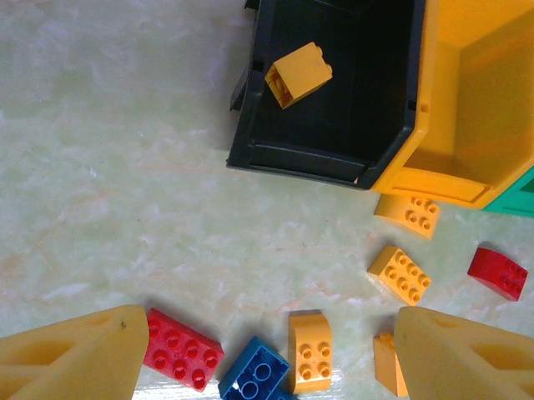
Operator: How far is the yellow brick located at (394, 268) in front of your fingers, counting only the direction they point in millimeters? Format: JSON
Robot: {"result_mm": 154}
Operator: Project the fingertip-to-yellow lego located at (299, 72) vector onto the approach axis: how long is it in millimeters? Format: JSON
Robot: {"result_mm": 198}
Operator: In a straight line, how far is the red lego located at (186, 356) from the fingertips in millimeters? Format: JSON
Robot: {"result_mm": 174}
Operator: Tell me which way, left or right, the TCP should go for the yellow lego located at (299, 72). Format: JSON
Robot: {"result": "right"}
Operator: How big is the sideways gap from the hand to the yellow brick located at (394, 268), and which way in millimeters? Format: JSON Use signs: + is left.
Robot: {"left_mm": -108}
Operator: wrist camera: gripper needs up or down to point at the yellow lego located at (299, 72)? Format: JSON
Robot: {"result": "up"}
